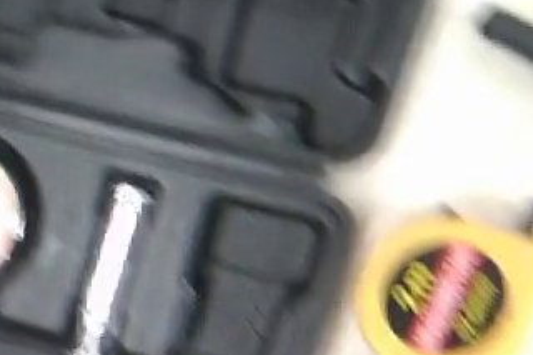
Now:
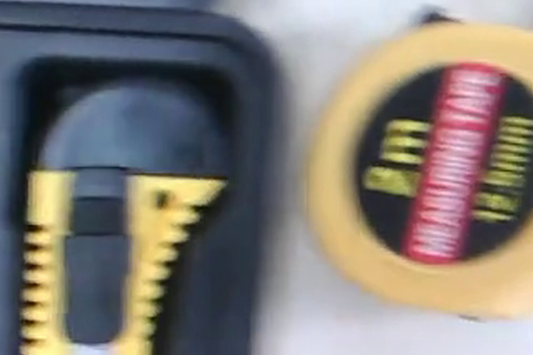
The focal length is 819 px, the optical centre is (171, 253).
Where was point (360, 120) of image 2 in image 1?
[394, 262]
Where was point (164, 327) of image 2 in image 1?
out of view
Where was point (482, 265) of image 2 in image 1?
out of view
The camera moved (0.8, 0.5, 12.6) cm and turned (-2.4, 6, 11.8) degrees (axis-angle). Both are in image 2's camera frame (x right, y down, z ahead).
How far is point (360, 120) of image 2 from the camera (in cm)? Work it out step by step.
Match in image 1: (394, 262)
Lens distortion: small
With the camera's turn undone = (394, 262) rotated by (2.4, -6, -11.8) degrees = (299, 192)
Disparity in y = 192 - 120 = 72 px
Pixels from centre = 192 - 253 = -61 px
Depth = (focal length · move down - pixels from centre · move ahead) / disparity = (819 · 0.5 - (-61) · 12.6) / 72 = (409.5 - (-768.6)) / 72 = 1178.1 / 72 = 16.4 cm
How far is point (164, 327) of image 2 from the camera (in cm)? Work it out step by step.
Match in image 1: out of view, so can't triangulate
Depth ≈ 17.4 cm
